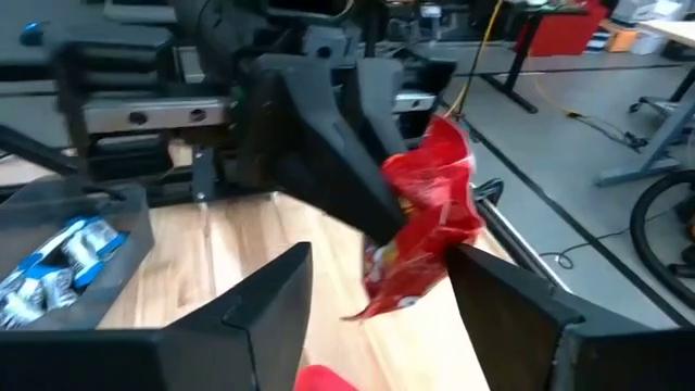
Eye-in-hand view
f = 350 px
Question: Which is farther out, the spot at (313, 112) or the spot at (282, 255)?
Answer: the spot at (313, 112)

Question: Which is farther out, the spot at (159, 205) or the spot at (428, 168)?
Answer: the spot at (159, 205)

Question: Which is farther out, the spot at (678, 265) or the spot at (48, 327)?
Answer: the spot at (678, 265)

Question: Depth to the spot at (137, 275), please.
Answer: 0.43 meters

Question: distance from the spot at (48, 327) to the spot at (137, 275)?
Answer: 0.10 meters

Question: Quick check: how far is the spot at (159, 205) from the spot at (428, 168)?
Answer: 0.52 meters

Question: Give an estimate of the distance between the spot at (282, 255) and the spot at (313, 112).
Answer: 0.06 meters

